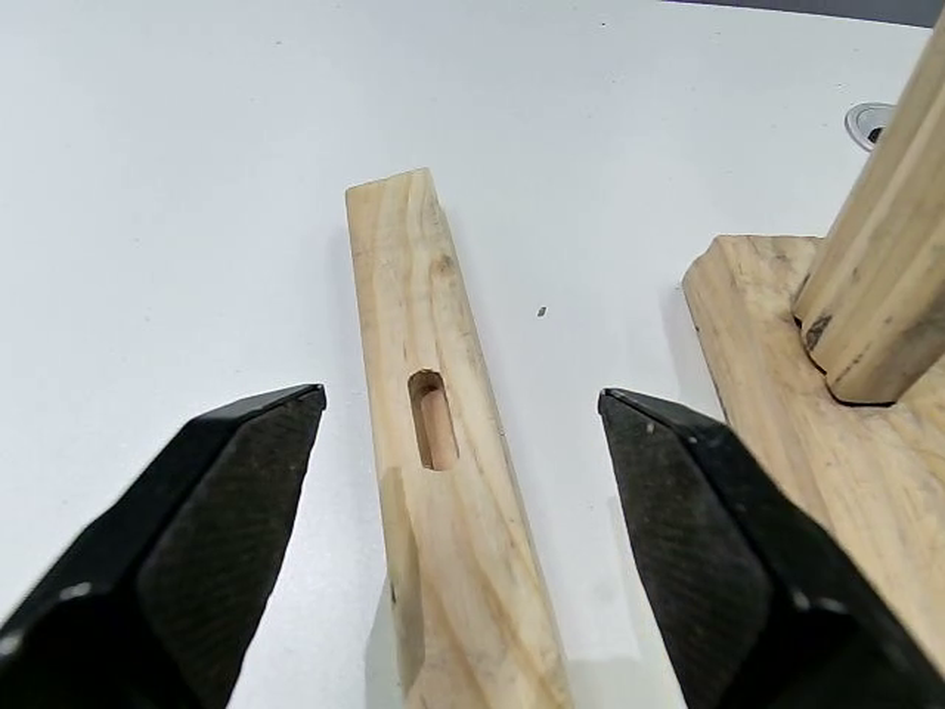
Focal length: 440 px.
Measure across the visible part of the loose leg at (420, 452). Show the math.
True size ≈ 3.8 cm
Endpoints: (375, 461), (504, 437)
Size in the image = √((504 - 375)² + (461 - 437)²) = 131 px
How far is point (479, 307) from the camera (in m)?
0.177
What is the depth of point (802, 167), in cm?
23.0
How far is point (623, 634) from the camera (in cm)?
12.5
